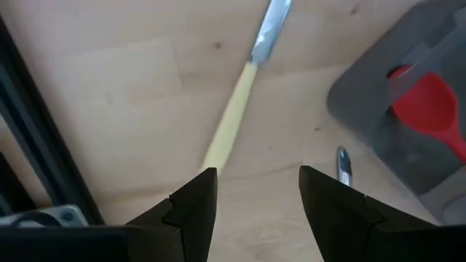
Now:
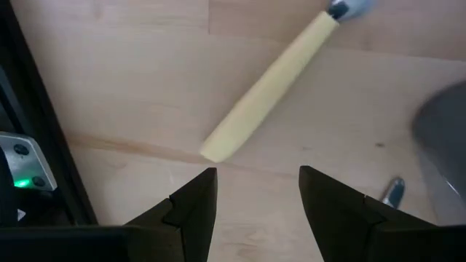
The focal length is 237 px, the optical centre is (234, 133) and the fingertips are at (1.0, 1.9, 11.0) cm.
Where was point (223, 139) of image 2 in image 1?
[216, 155]
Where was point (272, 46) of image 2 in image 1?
[225, 89]
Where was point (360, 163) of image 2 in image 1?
[311, 146]
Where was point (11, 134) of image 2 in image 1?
[57, 206]
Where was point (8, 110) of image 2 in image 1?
[54, 186]
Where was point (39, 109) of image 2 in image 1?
[75, 180]
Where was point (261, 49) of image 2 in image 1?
[218, 94]
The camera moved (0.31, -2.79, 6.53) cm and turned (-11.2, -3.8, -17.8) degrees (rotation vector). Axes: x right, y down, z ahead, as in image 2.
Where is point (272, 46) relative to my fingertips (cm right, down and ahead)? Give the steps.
Same point in image 1: (225, 89)
Lens distortion: small
Without the rotation = (225, 89) rotated by (11.2, 3.8, 17.8) degrees = (263, 41)
Parallax in x = 263 − 272 = -9 px, too small to triangulate
Estimated depth ≈ 12.9 cm
Right of the camera = (x − centre x) × depth / focal length = (272 − 234) × 12.9 / 237 = 2.1 cm
Down from the camera = (y − centre y) × depth / focal length = (46 − 133) × 12.9 / 237 = -4.7 cm
Offset = (right, down, depth) − fingertips = (2.1, -4.7, 12.9) − (1.0, 1.9, 11.0) = (1.1, -6.6, 1.9) cm
Between the fingers? no
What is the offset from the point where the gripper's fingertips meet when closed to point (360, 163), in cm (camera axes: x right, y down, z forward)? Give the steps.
Same point in image 1: (311, 146)
Lens distortion: small
Without the rotation = (311, 146) rotated by (11.2, 3.8, 17.8) degrees = (328, 126)
Parallax in y = 126 − 163 = -37 px
Pixels from centre = 126 − 133 = -7 px
Depth = (focal length × move down − pixels from centre × move ahead) / parallax = (237 × (-2.79) − (-7) × 6.53) / (-37) = (-661.23 − (-45.71)) / (-37) = -615.52 / (-37) = 16.6 cm
Right of the camera = (x − centre x) × depth / focal length = (360 − 234) × 16.6 / 237 = 8.8 cm
Down from the camera = (y − centre y) × depth / focal length = (163 − 133) × 16.6 / 237 = 2.1 cm
Offset = (right, down, depth) − fingertips = (8.8, 2.1, 16.6) − (1.0, 1.9, 11.0) = (7.8, 0.2, 5.6) cm
Between the fingers? no
